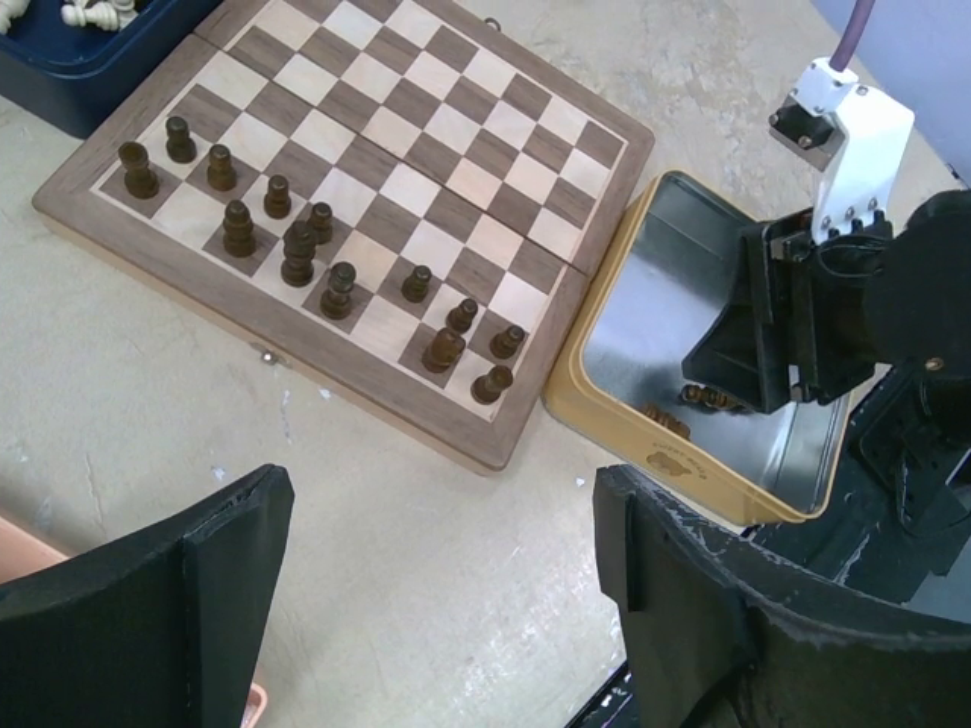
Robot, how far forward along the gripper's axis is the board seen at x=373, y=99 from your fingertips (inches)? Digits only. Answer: 12.9
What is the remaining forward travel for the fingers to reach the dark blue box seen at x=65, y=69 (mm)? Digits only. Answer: 252
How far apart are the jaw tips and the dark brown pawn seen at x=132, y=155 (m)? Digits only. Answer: 0.279
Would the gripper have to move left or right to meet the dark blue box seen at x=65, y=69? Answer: left
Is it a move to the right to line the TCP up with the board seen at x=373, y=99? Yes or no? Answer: No
